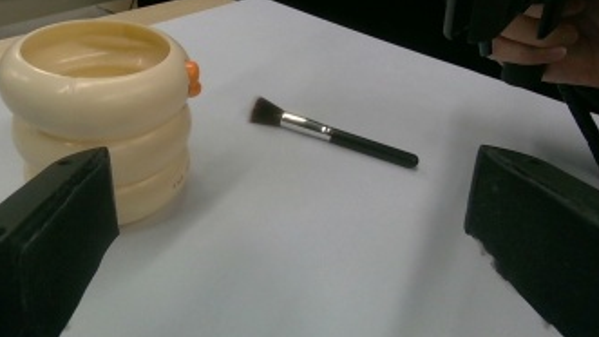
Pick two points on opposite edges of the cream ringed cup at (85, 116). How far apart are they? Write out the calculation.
True size ≈ 9.5 cm
Edge pixels: (6, 105), (189, 132)
Apparent size = sqrt((189 - 6)^2 + (132 - 105)^2) = 185 px
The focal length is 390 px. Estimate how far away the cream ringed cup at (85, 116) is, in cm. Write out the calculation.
Distance from the camera = focal length * true size / apparent size = 390 * 9.5 / 185 = 20.0 cm
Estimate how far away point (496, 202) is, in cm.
8.0
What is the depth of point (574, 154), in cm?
36.9
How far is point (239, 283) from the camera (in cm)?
21.9
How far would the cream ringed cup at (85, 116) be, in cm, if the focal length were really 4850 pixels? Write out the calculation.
Distance from the camera = focal length * true size / apparent size = 4850 * 9.5 / 185 = 249.1 cm
